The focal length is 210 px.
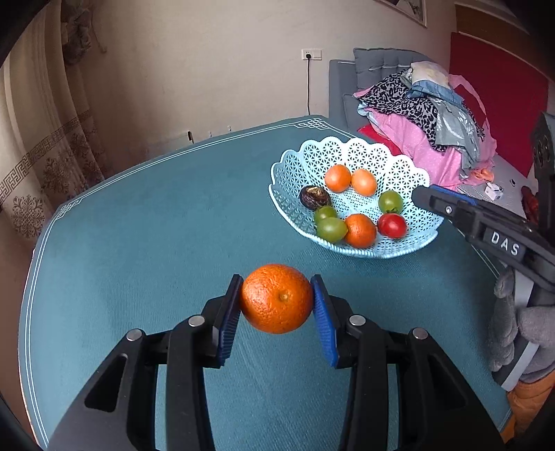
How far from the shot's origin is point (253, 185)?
0.324 m

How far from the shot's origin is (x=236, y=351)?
166mm

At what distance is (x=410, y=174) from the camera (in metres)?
0.258

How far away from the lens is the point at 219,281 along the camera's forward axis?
21.6cm

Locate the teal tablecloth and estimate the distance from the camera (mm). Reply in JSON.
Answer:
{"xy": [139, 243], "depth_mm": 250}

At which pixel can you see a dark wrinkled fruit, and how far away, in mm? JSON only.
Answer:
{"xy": [315, 198], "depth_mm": 254}

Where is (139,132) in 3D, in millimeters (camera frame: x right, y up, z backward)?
(-861, 609, -1063)

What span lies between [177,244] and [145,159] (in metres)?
1.303

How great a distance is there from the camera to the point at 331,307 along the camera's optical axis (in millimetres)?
87

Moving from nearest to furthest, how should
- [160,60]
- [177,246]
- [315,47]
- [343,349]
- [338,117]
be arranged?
[343,349]
[177,246]
[160,60]
[315,47]
[338,117]

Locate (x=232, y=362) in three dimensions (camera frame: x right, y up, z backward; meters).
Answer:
(-0.038, -0.118, -0.159)

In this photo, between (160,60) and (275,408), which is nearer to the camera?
(275,408)

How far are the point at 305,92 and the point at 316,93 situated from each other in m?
0.102

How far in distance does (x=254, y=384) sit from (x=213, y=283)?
11.1cm

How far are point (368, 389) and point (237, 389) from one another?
0.147m

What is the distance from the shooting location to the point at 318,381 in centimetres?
14.5

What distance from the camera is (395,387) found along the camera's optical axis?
0.128 m

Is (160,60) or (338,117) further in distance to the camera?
(338,117)

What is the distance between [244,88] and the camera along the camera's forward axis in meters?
1.204
